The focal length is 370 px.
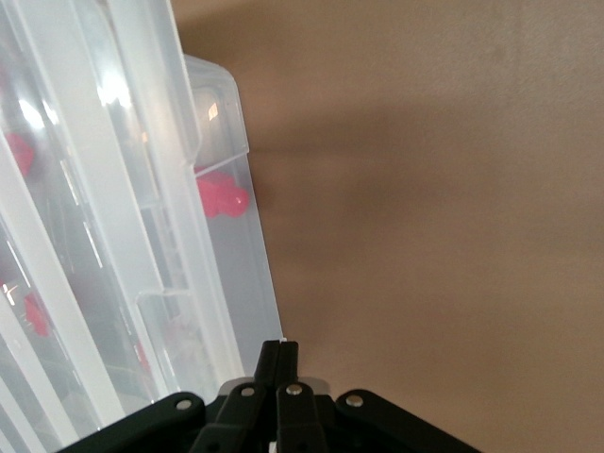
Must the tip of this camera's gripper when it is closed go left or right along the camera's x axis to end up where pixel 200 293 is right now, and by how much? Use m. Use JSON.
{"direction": "left", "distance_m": 0.040}

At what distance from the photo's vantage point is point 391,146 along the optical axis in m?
0.276

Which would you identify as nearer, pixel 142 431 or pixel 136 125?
pixel 142 431

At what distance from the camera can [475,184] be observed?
267mm

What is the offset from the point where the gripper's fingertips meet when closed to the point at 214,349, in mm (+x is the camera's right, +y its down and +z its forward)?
(-36, 3, 24)

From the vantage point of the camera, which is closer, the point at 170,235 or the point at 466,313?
the point at 170,235

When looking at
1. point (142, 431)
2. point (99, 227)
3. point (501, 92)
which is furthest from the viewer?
point (501, 92)

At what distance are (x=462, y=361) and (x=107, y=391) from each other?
0.934 ft

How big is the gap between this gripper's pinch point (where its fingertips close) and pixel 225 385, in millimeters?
27

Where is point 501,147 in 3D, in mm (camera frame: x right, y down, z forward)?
(137, -56, 253)

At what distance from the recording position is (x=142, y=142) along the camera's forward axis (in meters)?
0.168

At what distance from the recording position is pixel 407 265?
30.6cm

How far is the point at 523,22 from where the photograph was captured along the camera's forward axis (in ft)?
0.738

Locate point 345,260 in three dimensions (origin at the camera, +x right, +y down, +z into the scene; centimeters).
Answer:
(3.6, 2.8, 32.2)

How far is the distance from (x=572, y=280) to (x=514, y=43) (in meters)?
0.173

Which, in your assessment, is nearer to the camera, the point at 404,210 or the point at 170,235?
the point at 170,235

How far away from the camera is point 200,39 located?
292 millimetres

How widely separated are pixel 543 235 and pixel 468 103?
11.1 cm

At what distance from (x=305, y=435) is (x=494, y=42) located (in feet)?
0.836

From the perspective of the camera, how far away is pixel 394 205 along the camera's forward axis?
0.291 meters

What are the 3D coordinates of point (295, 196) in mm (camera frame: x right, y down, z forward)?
(-7, -27, 314)

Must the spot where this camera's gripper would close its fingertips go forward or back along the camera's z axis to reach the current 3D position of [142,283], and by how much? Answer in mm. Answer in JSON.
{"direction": "forward", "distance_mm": 29}

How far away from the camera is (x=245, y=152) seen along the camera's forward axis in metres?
0.310

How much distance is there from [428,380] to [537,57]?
27.4cm

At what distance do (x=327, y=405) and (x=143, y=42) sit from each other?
156 mm

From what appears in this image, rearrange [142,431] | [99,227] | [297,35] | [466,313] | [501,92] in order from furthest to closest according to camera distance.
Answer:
[466,313] → [297,35] → [501,92] → [99,227] → [142,431]

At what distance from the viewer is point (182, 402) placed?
109 mm
